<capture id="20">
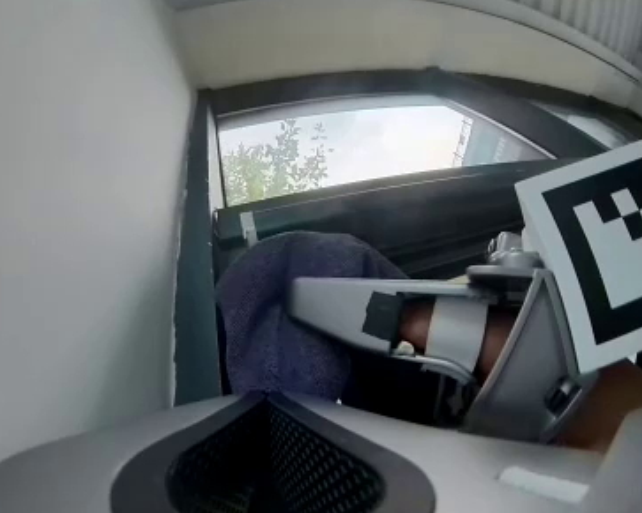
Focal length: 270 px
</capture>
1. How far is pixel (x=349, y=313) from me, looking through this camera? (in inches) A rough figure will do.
5
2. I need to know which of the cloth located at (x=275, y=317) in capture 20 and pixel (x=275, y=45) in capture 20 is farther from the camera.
pixel (x=275, y=45) in capture 20
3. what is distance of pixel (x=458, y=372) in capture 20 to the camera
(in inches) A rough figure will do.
4
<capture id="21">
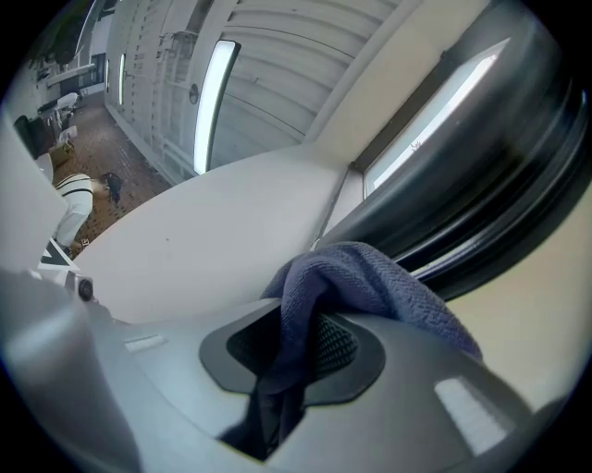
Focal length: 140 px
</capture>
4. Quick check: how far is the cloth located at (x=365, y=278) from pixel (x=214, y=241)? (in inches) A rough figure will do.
8
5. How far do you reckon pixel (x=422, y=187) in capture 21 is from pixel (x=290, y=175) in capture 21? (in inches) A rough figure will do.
15
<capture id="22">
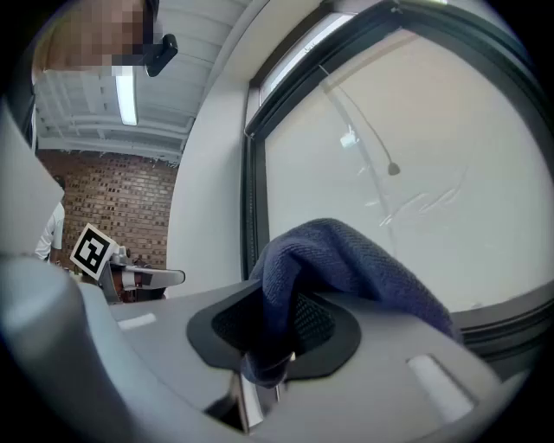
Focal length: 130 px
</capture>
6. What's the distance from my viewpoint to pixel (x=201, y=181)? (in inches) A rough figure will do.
19
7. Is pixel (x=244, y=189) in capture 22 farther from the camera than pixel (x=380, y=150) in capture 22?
Yes
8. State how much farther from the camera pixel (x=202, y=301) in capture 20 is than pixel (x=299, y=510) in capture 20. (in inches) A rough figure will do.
4
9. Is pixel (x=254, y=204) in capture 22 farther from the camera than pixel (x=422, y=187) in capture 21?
Yes
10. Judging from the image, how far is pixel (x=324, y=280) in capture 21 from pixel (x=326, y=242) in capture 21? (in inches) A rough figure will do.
3
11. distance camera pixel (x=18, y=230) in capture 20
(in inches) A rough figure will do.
2
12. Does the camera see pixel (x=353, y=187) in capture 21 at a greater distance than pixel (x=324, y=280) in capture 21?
Yes
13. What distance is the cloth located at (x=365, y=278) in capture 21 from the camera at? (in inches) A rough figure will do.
3
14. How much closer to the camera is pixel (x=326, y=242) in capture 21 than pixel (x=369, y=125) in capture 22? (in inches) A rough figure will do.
3
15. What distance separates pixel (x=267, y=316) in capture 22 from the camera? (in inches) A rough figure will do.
3
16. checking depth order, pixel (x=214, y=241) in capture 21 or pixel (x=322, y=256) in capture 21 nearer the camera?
pixel (x=322, y=256) in capture 21
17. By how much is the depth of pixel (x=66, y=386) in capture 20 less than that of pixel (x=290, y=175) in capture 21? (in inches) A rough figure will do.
14
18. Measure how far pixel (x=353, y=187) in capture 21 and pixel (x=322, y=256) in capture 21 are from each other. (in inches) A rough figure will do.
20
